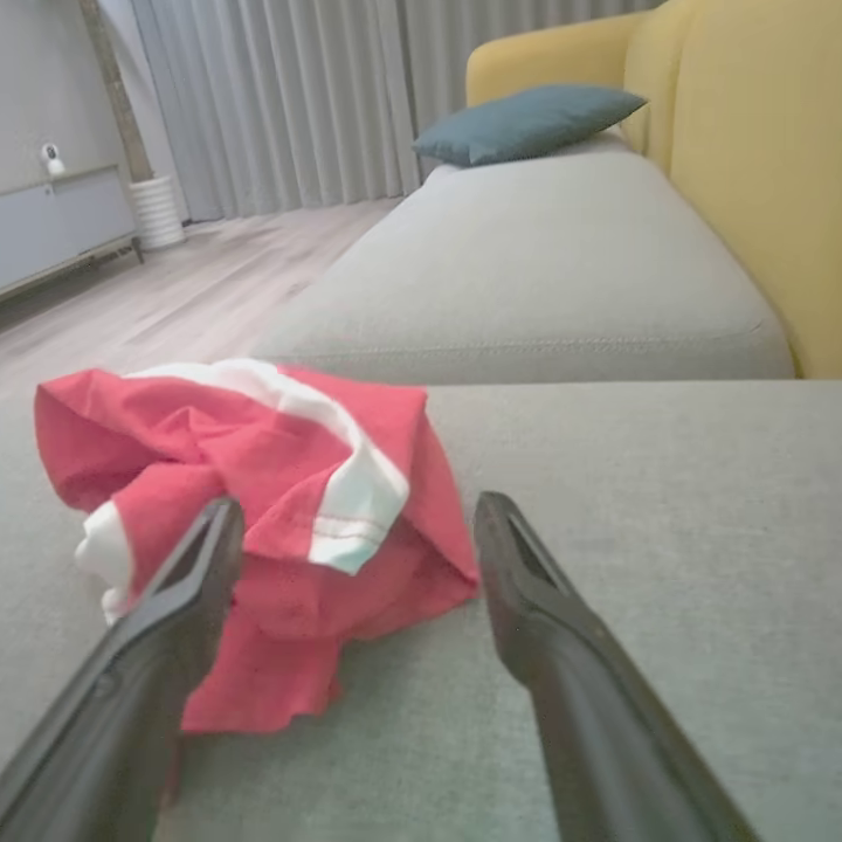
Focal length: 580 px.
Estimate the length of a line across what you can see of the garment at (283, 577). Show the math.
Real span ≈ 13.0 cm
Edges: (212, 364), (326, 705)
Span in pixels = √((326 − 212)² + (705 − 364)²) = 360 px
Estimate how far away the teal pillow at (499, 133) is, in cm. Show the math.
Real span ≈ 52.8 cm
Edges: (428, 156), (628, 92)
Span in pixels = √((628 − 428)² + (156 − 92)²) = 210 px
Distance = focal length × real span ÷ span in pixels = 580 × 52.8 ÷ 210 = 145.8 cm
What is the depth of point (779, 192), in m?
0.58
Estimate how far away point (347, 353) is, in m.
0.60
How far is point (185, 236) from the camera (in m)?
3.58
